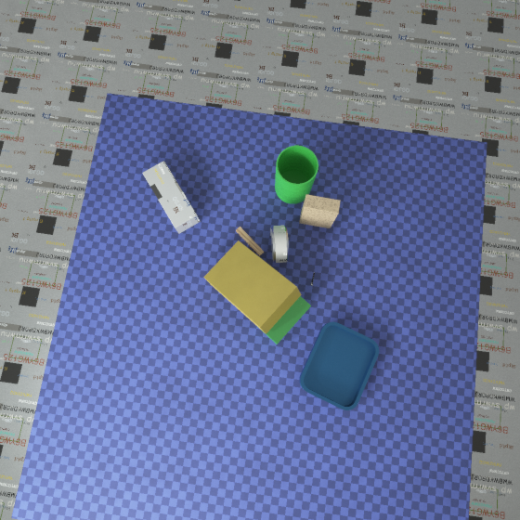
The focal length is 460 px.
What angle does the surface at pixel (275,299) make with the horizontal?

21 deg

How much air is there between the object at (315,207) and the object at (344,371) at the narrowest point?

224 millimeters

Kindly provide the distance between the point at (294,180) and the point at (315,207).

168 millimeters

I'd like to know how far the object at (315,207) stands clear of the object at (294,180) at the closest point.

21 millimeters

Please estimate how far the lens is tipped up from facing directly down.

11 deg

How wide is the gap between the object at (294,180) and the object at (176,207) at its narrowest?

197 millimeters

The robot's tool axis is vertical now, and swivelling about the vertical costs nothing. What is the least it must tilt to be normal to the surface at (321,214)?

89 deg

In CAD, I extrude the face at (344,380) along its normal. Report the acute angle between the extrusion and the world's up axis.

0 deg

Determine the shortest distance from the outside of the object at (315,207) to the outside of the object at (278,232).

41 millimeters

